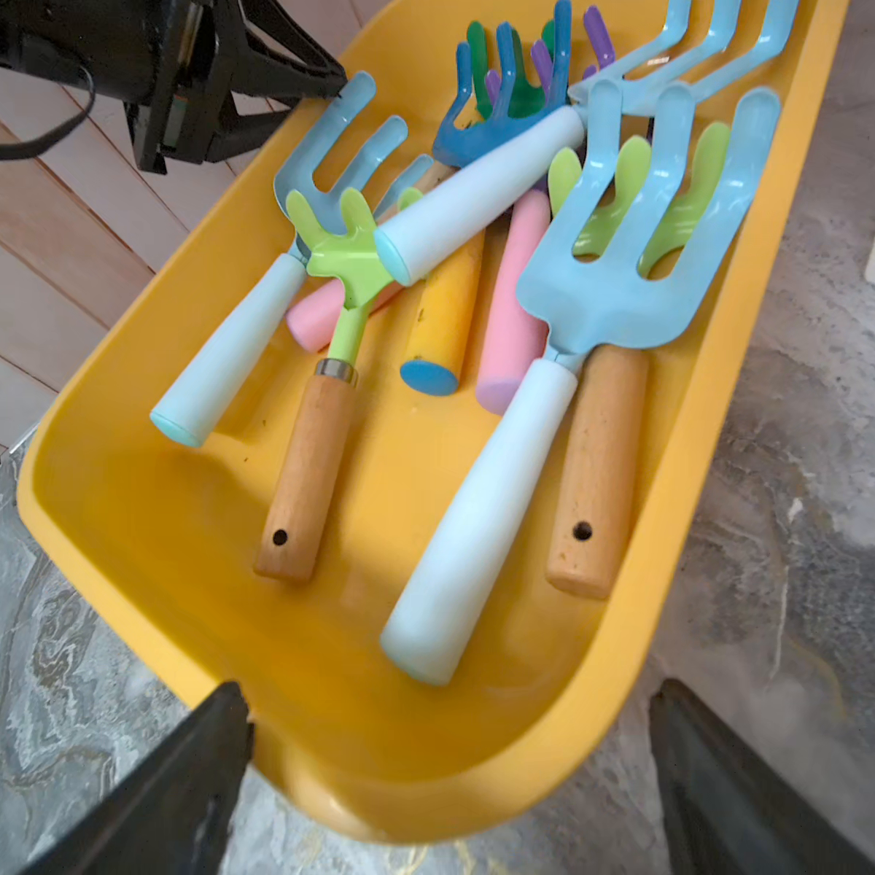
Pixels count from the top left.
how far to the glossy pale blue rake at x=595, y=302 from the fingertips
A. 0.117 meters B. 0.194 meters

A. 0.117 meters

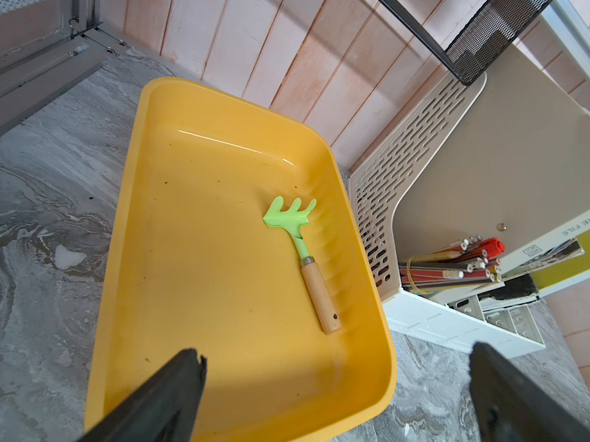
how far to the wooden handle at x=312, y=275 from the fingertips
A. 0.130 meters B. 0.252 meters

B. 0.252 meters

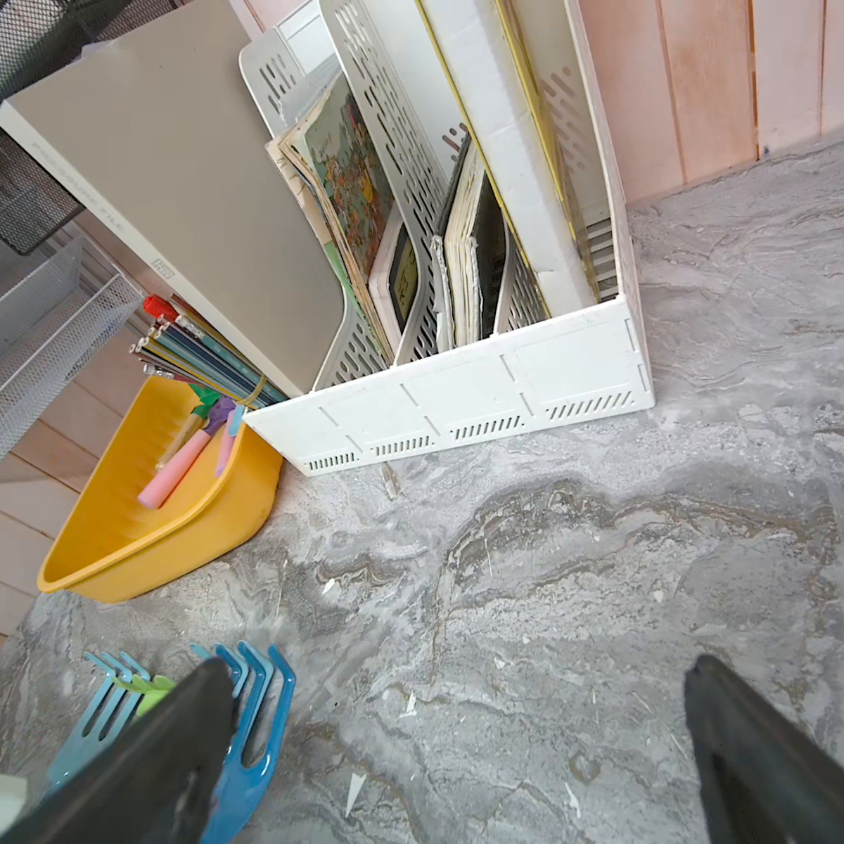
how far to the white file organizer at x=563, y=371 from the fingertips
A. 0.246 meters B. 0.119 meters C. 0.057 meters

A. 0.246 meters

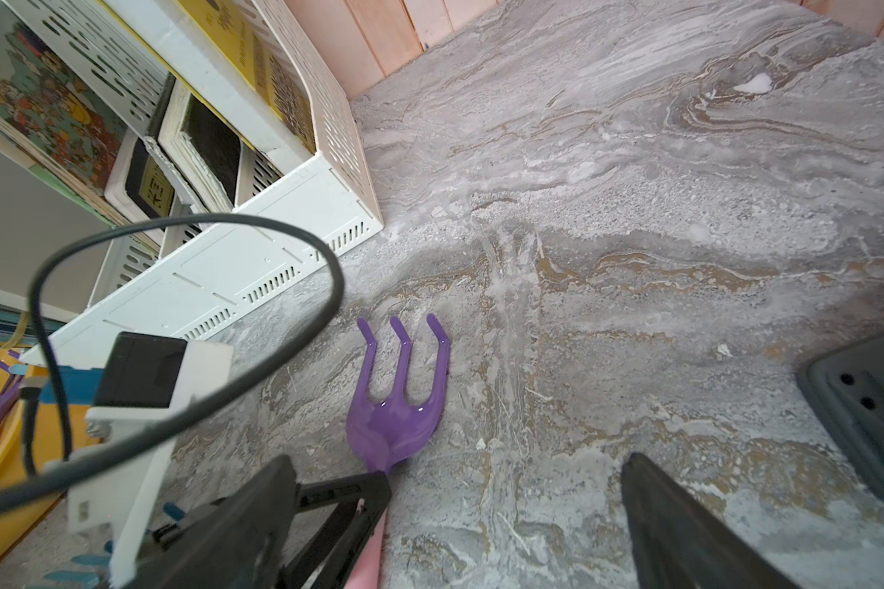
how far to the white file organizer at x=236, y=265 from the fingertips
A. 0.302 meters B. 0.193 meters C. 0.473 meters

A. 0.302 meters

